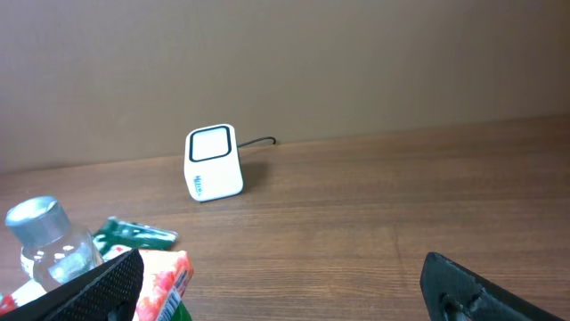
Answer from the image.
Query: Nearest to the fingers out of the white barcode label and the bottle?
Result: the white barcode label
